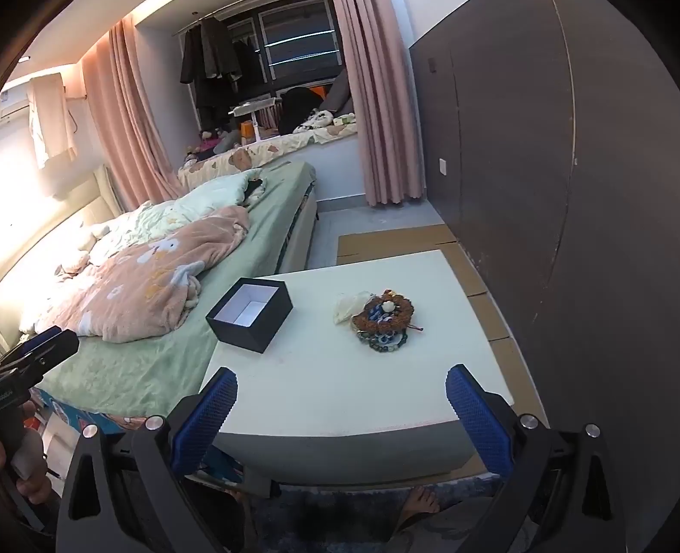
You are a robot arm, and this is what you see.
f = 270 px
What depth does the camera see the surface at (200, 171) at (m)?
1.854 m.
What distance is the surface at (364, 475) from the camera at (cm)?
42.0 cm.
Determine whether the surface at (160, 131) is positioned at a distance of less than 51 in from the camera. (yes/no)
No.
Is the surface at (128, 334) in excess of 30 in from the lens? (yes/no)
No.
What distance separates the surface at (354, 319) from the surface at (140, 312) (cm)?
47.8 cm.
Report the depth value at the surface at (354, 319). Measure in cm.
39.3 cm.
